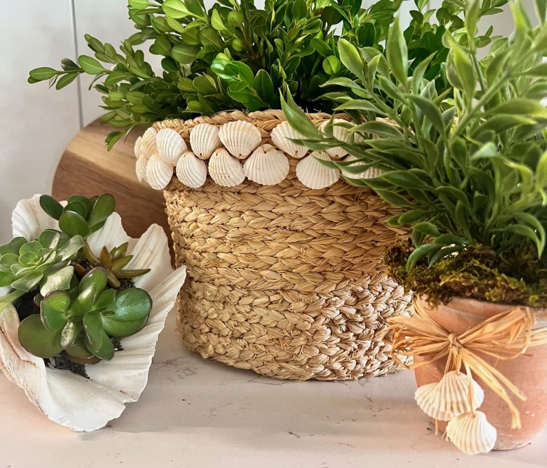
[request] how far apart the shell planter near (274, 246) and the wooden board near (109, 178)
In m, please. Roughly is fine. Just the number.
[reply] 0.26
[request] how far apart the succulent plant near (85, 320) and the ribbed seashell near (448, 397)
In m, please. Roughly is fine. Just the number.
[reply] 0.23
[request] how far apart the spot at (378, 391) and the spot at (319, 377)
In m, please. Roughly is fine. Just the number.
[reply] 0.04
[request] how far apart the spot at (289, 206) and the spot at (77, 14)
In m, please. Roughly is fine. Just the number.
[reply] 0.34
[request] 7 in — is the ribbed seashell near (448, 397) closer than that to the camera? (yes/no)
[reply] no
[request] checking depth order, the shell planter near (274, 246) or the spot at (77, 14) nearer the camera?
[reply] shell planter near (274, 246)
